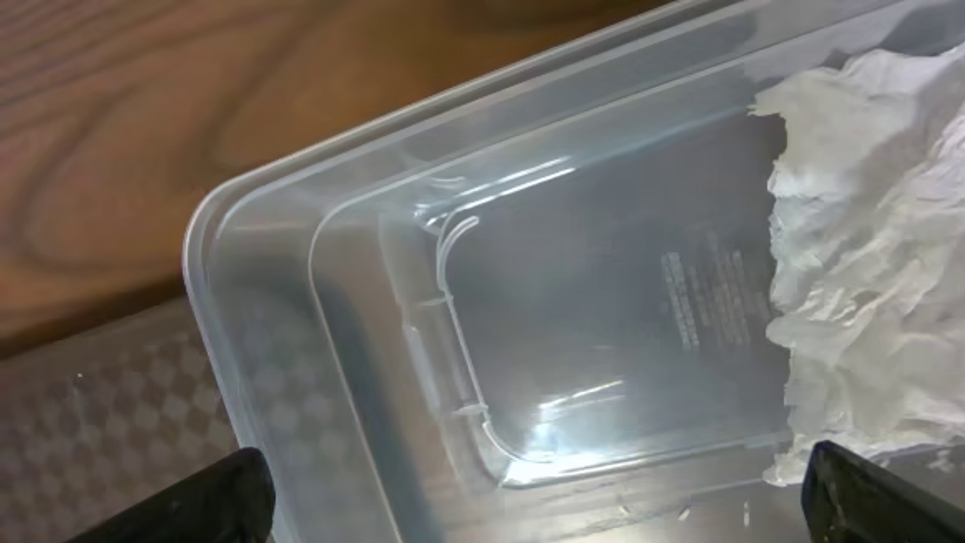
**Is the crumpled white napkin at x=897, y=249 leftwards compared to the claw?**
No.

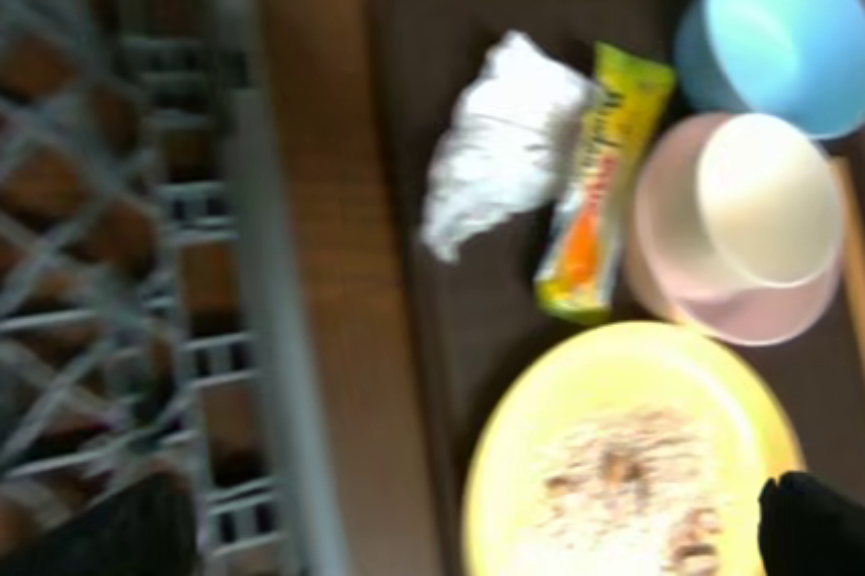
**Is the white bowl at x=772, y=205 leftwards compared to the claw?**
No.

